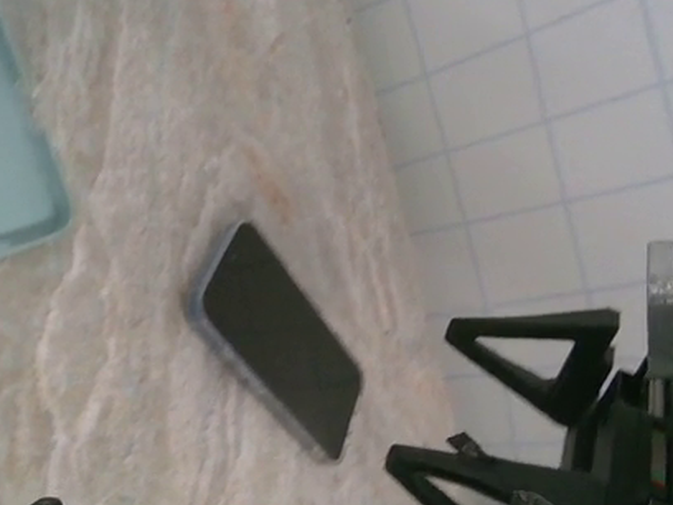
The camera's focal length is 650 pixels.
<question>How far is the wall seen at [578, 108] from where the picture was taken (cm)?</question>
<answer>55.0 cm</answer>
<question>Tell me the distance between the camera and pixel [447, 142]. [cm]</question>
<answer>60.4 cm</answer>
<question>the depth at pixel [256, 317] (cm)?</question>
<answer>34.4 cm</answer>
